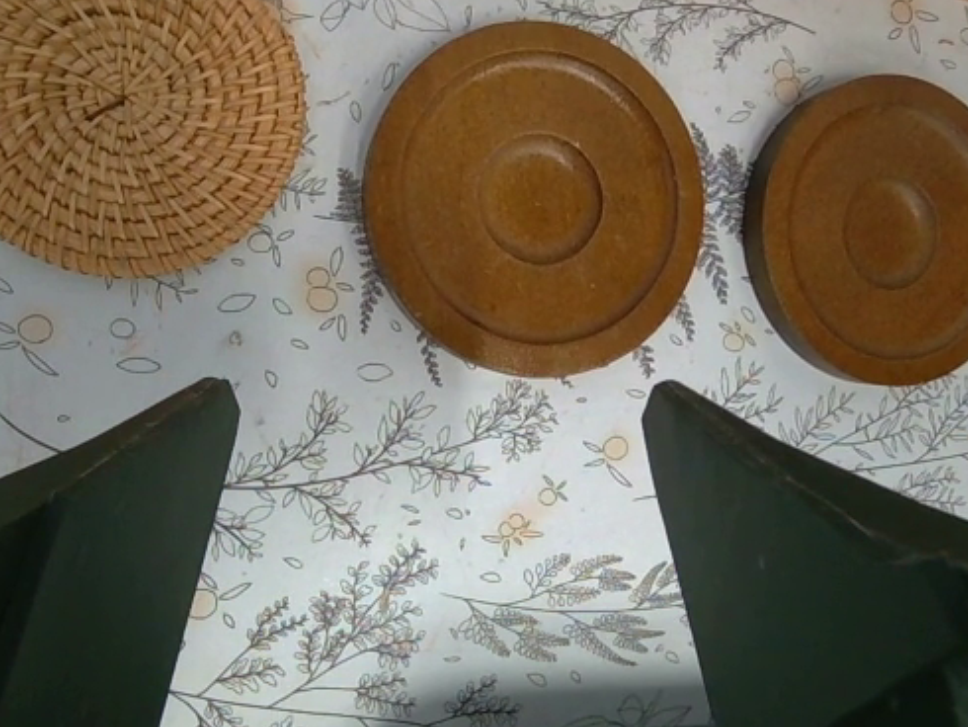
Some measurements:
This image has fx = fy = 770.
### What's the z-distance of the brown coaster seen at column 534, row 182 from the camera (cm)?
Roughly 23.9 centimetres.

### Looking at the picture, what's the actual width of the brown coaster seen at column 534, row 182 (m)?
Roughly 0.108 metres.

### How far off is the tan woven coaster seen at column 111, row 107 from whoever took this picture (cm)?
Roughly 20.8 centimetres.

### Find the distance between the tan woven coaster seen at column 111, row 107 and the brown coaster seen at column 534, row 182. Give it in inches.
Roughly 4.8 inches.

